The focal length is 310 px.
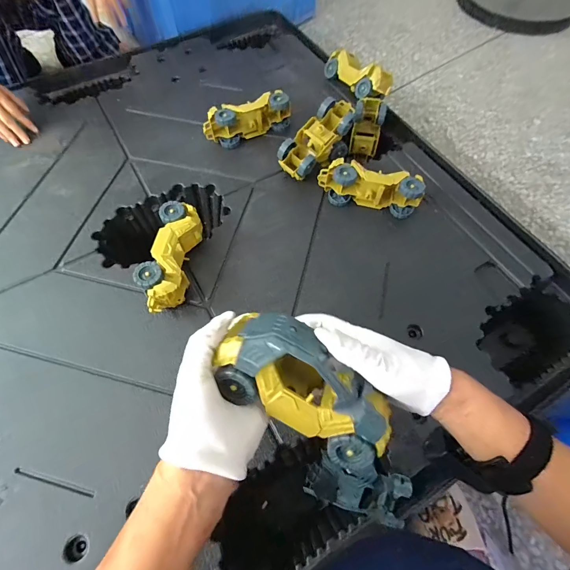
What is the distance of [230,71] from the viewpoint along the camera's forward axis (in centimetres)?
73.2

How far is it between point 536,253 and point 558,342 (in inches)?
6.12

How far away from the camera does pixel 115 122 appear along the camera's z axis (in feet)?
2.143

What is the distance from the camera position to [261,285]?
0.496 metres

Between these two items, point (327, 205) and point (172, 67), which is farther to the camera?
point (172, 67)

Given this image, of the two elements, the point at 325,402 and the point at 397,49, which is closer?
the point at 325,402

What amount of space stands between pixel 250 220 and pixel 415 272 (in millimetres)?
295

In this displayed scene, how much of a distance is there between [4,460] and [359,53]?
49.10 inches

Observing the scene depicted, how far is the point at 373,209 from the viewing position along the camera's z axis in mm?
568

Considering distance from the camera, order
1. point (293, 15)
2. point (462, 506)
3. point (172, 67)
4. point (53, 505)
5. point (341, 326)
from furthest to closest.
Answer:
point (293, 15)
point (172, 67)
point (462, 506)
point (53, 505)
point (341, 326)

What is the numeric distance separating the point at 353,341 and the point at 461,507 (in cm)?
37.3

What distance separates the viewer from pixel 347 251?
1.728ft

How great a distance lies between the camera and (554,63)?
0.877 m

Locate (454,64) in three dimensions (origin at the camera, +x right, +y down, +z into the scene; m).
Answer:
(0.498, -0.649, 0.927)

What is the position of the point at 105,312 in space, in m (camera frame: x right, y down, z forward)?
(-0.270, 0.041, 0.474)

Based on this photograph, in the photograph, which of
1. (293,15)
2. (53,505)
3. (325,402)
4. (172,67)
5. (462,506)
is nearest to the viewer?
(325,402)

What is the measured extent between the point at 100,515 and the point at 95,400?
13.1 centimetres

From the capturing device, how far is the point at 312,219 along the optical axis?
1.801ft

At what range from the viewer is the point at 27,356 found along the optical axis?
44.2 cm

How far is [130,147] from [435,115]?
0.774 m

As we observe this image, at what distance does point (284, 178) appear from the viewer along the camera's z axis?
0.594 meters

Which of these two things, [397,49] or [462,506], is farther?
[397,49]

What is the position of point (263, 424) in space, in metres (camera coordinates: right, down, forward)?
(-0.019, 0.121, 0.273)
